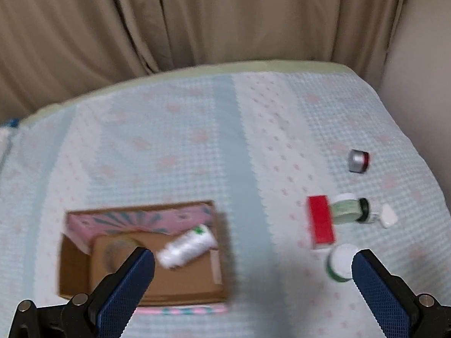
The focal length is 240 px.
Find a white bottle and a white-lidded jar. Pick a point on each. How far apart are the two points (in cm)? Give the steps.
White bottle: at (188, 246), depth ≈ 38.6 cm
White-lidded jar: at (339, 262), depth ≈ 36.9 cm
Offset in the image plane ≈ 26.1 cm
Depth offset = 38.6 - 36.9 = 1.7 cm
Total distance = √(offset in the image plane² + depth offset²) = √(26.1² + 1.7²) = 26.2 cm
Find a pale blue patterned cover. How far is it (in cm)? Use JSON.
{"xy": [215, 149], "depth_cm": 55.2}
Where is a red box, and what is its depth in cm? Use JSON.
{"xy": [321, 222], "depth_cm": 42.0}
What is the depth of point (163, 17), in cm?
63.6
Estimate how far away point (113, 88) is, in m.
0.693
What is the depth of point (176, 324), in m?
0.339
